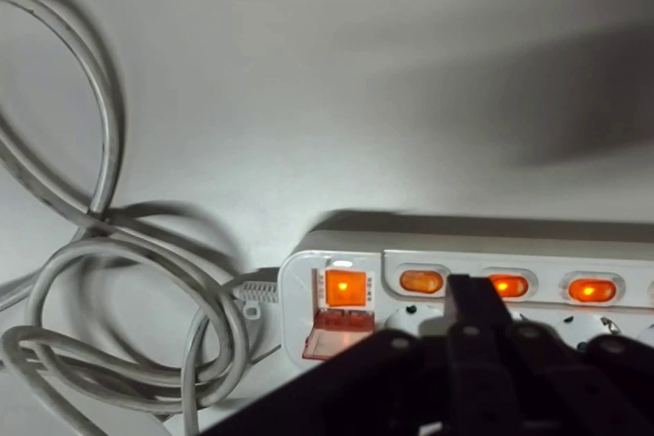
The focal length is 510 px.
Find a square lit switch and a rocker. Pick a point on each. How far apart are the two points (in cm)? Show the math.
Square lit switch: at (346, 287), depth ~ 26.8 cm
Rocker: at (422, 280), depth ~ 26.1 cm
Gap across the image ~ 3.9 cm
Depth gap = 26.8 - 26.1 = 0.7 cm
Total distance = sqrt(gap across the image**2 + depth gap**2) = sqrt(3.9**2 + 0.7**2) = 4.0 cm
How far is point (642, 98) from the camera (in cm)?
25.6
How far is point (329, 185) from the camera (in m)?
0.29
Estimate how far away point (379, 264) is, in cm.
25.7
